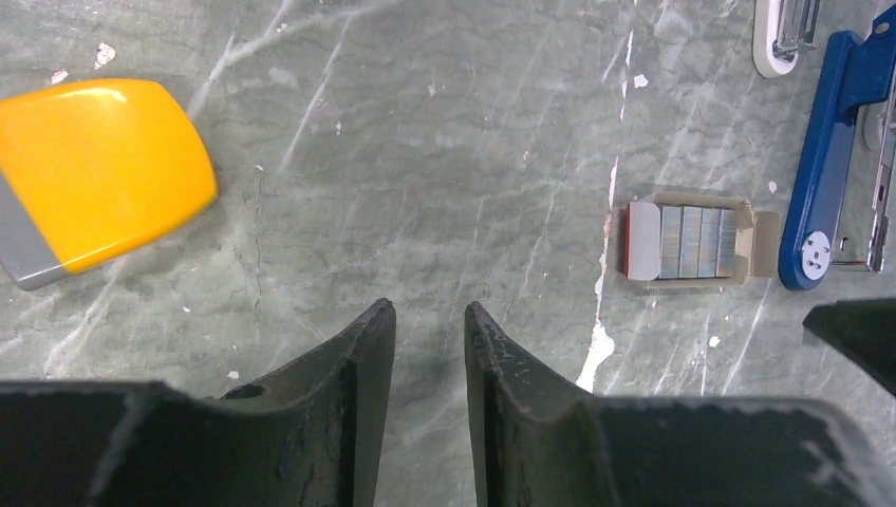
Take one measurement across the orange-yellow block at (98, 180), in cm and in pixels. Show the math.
Actual span ≈ 4.4 cm
Endpoints: (74, 82), (117, 255)
Apparent span = √((117 − 74)² + (255 − 82)²) = 178 px
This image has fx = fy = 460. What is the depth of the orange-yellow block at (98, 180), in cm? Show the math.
Distance from the camera = focal length × actual span ÷ apparent span = 460 × 4.4 ÷ 178 = 11.4 cm
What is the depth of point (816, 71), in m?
0.26
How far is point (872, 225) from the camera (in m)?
0.24
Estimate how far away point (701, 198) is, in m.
0.23
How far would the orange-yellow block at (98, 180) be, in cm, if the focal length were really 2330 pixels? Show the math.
Distance from the camera = focal length × actual span ÷ apparent span = 2330 × 4.4 ÷ 178 = 57.6 cm
